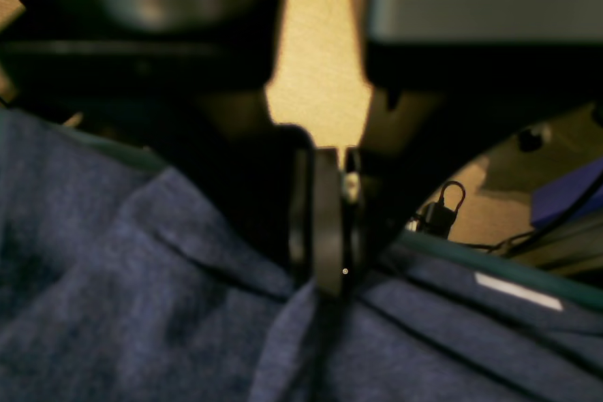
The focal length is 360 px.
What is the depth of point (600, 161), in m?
0.352
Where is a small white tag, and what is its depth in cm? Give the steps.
Pixel: (517, 291)
Edge pixels: (474, 276), (562, 306)
Apparent size = √((562 - 474)² + (306 - 276)²) = 93 px
True size ≈ 3.6 cm
Depth = focal length · true size / apparent size = 360 · 3.6 / 93 = 13.9 cm
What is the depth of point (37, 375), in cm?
9.5
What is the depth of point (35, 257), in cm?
10.5
